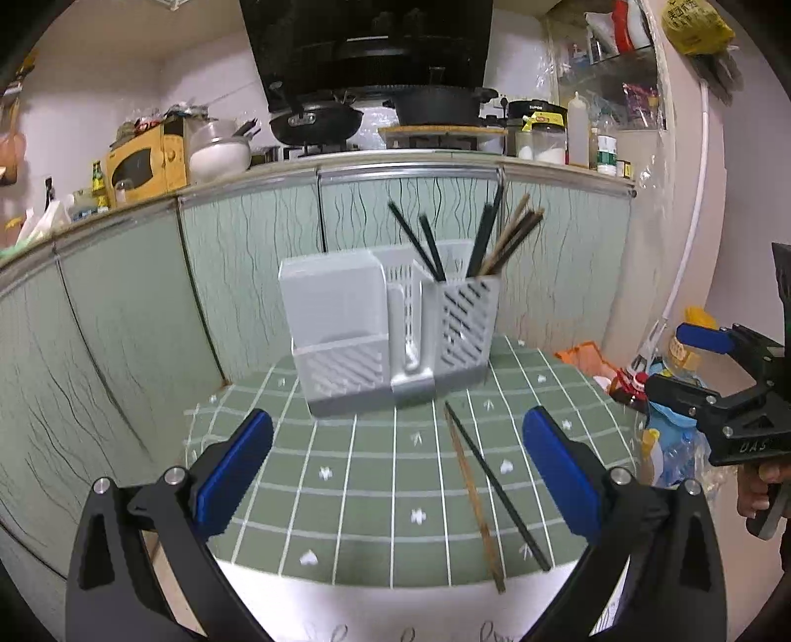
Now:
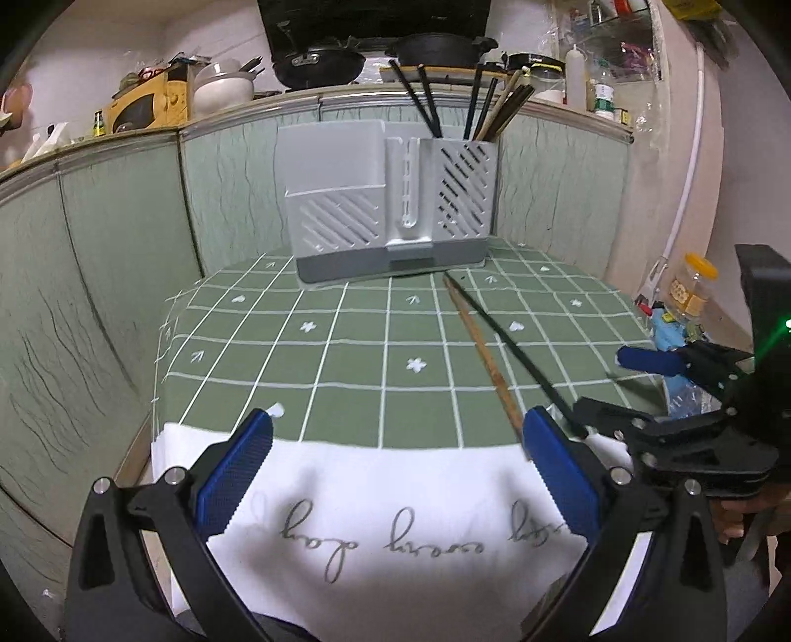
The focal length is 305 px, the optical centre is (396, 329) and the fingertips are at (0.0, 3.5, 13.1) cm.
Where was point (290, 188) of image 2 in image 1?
[297, 342]
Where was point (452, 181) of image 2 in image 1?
[453, 321]
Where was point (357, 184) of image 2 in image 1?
[361, 336]
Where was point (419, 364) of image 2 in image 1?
[421, 516]
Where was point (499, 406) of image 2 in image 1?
[482, 555]
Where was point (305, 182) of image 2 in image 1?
[311, 332]
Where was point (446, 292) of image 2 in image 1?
[446, 427]
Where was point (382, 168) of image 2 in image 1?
[385, 318]
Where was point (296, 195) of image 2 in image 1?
[303, 352]
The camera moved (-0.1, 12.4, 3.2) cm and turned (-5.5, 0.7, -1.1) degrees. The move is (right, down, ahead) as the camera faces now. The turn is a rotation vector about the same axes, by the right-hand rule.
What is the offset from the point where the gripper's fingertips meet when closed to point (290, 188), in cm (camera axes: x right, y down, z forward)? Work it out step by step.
In image 1: (297, 342)
Lens distortion: too large to triangulate
Depth by eye ≈ 28.2 cm
Right of the camera ≈ -11.1 cm
Down from the camera ≈ -14.8 cm
From the fingertips = (right, down, depth) - fingertips = (-11.1, -14.8, 28.2) - (0.0, 3.5, 13.1) = (-11.1, -18.3, 15.1) cm
Between the fingers? no
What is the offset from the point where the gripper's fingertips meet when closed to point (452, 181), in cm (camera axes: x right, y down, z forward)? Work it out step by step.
In image 1: (453, 321)
Lens distortion: too large to triangulate
Depth by eye ≈ 30.4 cm
Right of the camera ≈ 6.1 cm
Down from the camera ≈ -16.2 cm
From the fingertips = (right, down, depth) - fingertips = (6.1, -16.2, 30.4) - (0.0, 3.5, 13.1) = (6.1, -19.7, 17.3) cm
Between the fingers? no
